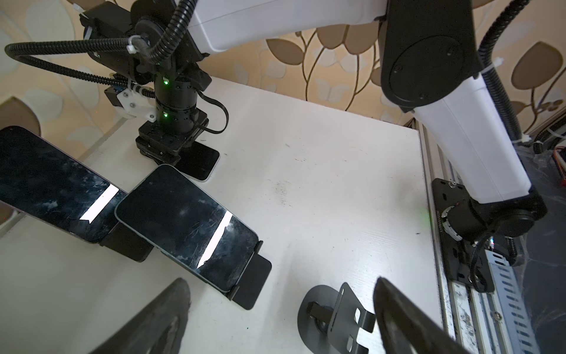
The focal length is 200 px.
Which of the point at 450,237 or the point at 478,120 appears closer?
the point at 478,120

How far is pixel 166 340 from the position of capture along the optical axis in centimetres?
7.9

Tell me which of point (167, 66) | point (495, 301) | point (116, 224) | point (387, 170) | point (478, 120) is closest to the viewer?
point (478, 120)

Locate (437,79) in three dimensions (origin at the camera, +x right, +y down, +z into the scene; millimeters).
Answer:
(124, -73, 159)

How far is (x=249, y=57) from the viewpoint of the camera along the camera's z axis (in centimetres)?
59.2

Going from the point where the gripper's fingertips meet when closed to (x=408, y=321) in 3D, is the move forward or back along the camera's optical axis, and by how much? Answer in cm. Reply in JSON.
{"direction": "back", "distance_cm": 2.6}

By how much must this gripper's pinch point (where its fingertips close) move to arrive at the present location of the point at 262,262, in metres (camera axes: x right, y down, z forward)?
(-0.032, 0.080, 0.226)

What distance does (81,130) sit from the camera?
0.419m

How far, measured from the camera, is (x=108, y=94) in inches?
12.58

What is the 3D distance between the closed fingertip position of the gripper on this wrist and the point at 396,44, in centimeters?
17.6

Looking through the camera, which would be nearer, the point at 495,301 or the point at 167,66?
the point at 167,66

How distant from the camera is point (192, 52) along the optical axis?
20.9cm

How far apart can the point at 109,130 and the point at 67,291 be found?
1.094 ft

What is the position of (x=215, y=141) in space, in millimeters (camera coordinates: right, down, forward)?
(-156, -74, 457)

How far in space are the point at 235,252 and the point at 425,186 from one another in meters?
0.422

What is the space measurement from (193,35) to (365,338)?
414mm

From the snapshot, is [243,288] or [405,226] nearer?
[243,288]

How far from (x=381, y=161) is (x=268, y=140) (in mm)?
267

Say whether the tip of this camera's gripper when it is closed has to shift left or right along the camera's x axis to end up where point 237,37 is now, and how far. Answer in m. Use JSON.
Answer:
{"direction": "left", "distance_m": 0.043}

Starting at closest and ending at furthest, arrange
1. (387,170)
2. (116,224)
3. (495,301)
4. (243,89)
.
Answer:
(116,224)
(495,301)
(387,170)
(243,89)

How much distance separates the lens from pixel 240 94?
55.3 cm

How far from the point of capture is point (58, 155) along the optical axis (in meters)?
0.244

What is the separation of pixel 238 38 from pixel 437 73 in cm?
17.7

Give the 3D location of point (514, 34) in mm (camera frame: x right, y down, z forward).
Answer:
(462, -264, 393)

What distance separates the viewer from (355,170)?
441mm

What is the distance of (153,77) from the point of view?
26.5 centimetres
